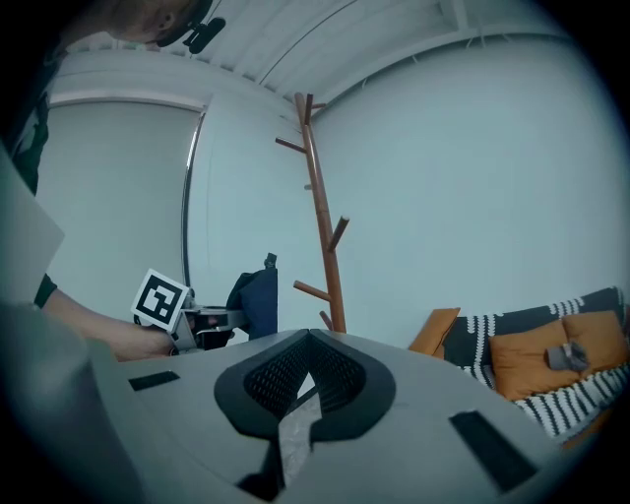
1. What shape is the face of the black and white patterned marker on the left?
Square
2. Based on this photo, what's the distance between the bag at (254, 300) and pixel (231, 238)? Give it in centimeters. Round it. Write numbers in words.
Sixty-one centimetres.
3. What distance separates pixel (419, 149) from pixel (388, 238)? Give it in centimeters. Round it. Write numbers in words.
Sixty centimetres.
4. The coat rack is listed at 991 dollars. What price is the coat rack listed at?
991 dollars
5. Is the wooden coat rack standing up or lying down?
Standing upright
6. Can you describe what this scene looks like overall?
This is a wide-angle view of a pale-walled room, with a gripper in the foreground. A wooden rack with pegs stands near the corner, and orange cushions rest on a black and white patterned cover to the right. Part of a person can be seen on the left, near a black and white marker and a dark blue item.
